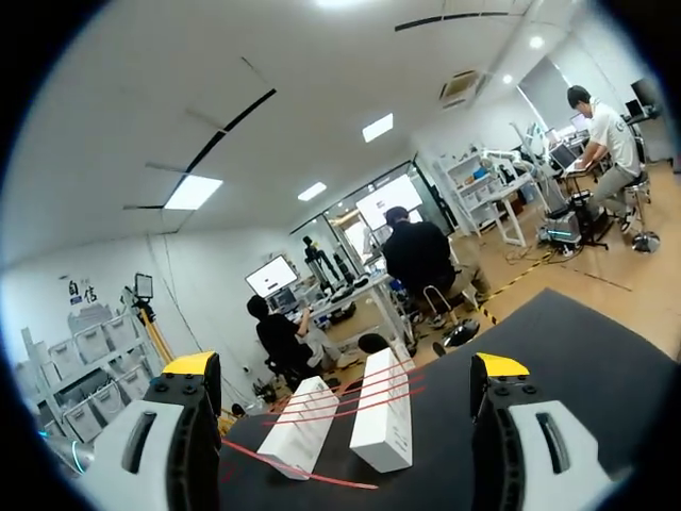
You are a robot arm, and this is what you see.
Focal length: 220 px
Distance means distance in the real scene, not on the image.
Measure the point at x=252, y=358 to the point at x=367, y=399, straight line. -> 3.11 m.
Tell me by how much the point at x=417, y=108 is farther from the camera than the point at x=367, y=399. -> 2.69 m.
what depth is the point at x=217, y=182 at -> 2.30 m.
